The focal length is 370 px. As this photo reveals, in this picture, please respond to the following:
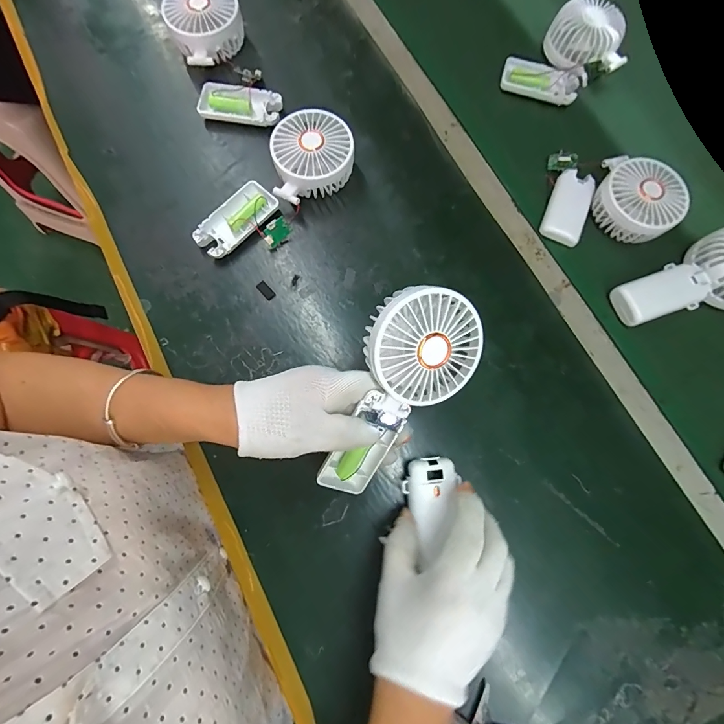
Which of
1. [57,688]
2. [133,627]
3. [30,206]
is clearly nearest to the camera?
[57,688]

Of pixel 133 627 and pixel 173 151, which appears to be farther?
pixel 173 151

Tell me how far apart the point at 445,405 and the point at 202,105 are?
0.45m

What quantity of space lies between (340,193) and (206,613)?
0.41 meters

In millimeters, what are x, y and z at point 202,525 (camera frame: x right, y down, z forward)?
(-147, 150, 335)

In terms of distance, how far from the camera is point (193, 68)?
0.45 metres

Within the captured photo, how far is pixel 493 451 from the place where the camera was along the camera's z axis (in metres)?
0.36

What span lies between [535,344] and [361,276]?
19.8 centimetres

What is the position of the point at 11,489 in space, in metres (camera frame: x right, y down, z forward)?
(-0.183, 0.067, 0.190)

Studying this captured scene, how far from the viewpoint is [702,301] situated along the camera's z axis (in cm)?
39.2

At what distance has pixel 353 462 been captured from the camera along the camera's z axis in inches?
11.87

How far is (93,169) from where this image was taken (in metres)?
0.43

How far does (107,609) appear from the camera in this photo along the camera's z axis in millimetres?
184

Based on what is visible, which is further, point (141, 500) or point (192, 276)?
point (192, 276)

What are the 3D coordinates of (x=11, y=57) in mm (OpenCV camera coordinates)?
(-599, -520, 624)

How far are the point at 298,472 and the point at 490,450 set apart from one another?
0.19 m

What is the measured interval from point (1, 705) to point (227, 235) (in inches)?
14.98

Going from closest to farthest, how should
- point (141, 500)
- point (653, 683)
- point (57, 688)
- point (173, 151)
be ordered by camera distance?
point (57, 688), point (141, 500), point (653, 683), point (173, 151)

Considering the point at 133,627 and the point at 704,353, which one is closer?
the point at 133,627

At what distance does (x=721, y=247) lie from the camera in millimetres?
384

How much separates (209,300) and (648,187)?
19.20 inches

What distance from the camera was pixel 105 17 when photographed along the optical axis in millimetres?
465

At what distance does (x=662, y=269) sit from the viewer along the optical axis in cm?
39.4
